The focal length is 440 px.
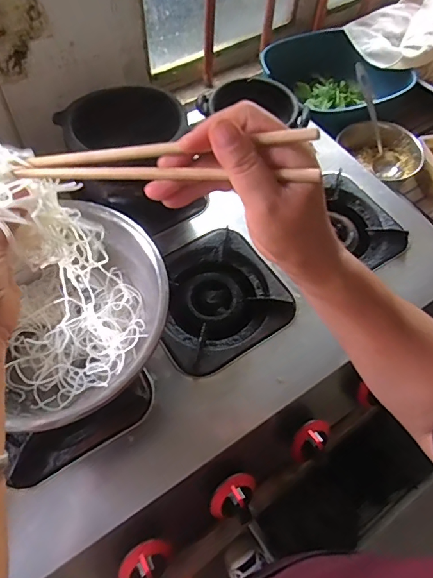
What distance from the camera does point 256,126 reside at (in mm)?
254

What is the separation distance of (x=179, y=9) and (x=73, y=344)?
2.131 ft

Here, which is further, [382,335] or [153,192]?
[382,335]

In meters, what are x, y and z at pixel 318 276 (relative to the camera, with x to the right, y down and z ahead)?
(0.068, -0.009, 0.289)

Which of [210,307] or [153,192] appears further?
[210,307]

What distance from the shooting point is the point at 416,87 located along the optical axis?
89.0 cm

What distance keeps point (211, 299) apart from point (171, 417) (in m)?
0.159

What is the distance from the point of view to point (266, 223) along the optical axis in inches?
10.31

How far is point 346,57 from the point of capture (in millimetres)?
955

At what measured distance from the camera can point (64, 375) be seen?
52.4 centimetres

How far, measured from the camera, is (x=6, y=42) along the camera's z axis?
58.5 cm

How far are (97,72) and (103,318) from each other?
1.432 feet

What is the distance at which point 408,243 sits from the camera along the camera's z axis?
0.653 meters

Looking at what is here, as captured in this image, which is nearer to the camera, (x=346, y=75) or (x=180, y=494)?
(x=180, y=494)

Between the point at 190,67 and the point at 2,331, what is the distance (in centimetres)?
75.8

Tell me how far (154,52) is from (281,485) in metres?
0.775

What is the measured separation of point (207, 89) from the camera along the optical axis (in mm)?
918

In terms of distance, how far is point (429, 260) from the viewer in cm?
64.8

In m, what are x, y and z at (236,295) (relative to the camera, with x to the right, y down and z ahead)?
(0.029, 0.007, 0.620)

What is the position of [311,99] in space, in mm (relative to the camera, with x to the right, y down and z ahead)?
(216, -428, 955)

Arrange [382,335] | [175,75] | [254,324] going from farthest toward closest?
[175,75] > [254,324] > [382,335]

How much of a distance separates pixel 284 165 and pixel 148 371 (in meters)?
0.371

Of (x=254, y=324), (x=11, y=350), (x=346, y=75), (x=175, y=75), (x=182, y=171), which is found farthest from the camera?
(x=346, y=75)
